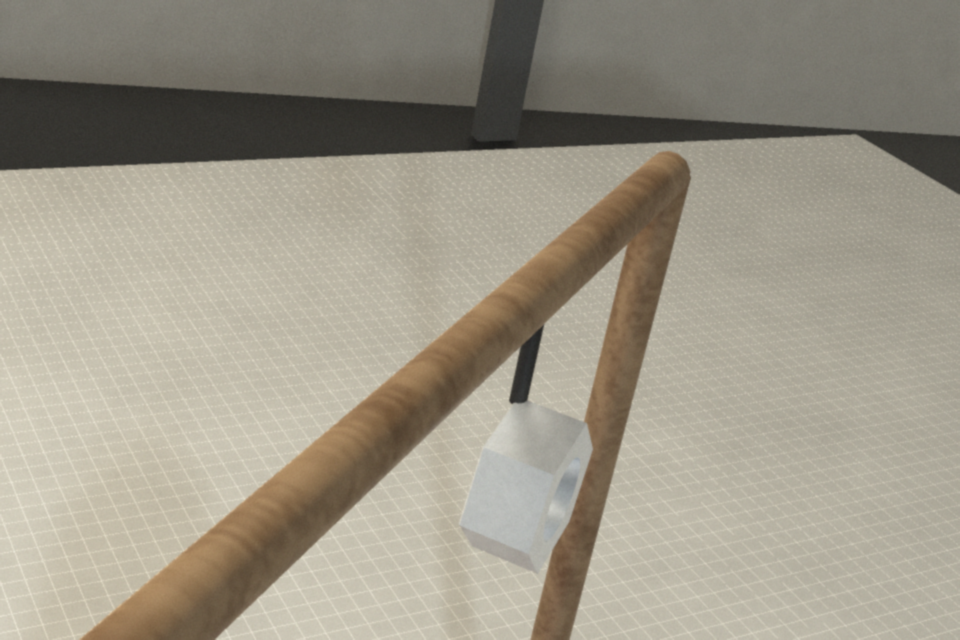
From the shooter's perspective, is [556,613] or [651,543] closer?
[556,613]

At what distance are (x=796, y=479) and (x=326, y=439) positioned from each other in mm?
478

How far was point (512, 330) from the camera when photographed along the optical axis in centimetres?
22.3

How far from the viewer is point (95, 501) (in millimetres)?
532

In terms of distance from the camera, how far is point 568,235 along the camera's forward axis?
254mm

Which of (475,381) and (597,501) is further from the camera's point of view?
(597,501)

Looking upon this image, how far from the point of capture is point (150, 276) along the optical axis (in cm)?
69.3

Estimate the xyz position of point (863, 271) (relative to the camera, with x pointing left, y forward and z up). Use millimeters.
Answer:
(-230, 851, 29)

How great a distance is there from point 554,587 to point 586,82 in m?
2.983

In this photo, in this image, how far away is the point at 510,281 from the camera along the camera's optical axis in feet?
0.770

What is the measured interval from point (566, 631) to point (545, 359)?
33.6 centimetres

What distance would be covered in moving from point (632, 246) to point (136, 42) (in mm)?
2767

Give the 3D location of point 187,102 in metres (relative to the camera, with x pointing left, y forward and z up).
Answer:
(0.604, 2.929, 0.449)

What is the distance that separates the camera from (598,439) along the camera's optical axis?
33.0 centimetres

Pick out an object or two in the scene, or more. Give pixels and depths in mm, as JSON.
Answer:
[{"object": "nut", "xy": [526, 484], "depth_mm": 243}]

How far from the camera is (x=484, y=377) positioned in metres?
0.216

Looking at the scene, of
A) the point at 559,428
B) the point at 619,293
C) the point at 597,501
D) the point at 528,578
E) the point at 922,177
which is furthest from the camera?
the point at 922,177

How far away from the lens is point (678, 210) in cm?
30.4
